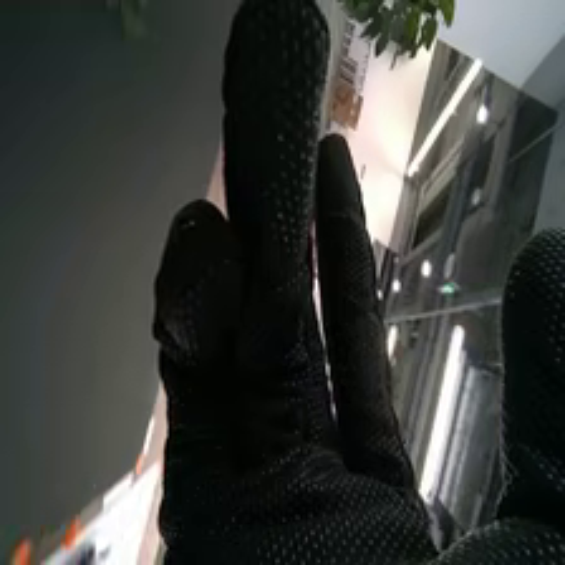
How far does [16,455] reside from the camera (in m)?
0.184

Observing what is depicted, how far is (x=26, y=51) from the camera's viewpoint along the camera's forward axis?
13.8 centimetres

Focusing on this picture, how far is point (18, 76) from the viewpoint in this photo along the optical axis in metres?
0.137

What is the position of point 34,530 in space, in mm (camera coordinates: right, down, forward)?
(-187, 105, 211)

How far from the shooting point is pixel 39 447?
7.82 inches

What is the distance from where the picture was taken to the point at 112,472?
0.288 m

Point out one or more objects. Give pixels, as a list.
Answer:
- dark ceiling [485, 190]

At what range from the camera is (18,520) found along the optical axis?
0.646 ft

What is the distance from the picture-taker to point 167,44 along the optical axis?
233 mm

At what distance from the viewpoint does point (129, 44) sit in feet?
0.640

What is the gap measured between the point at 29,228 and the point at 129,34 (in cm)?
9.4

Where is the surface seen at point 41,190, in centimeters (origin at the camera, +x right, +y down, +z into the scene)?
(-13.8, -2.9, 16.0)
